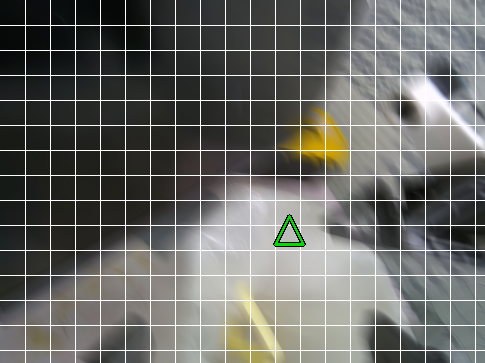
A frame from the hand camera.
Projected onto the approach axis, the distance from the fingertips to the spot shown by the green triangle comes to 18 cm.
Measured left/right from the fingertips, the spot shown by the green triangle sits 4 cm to the right.
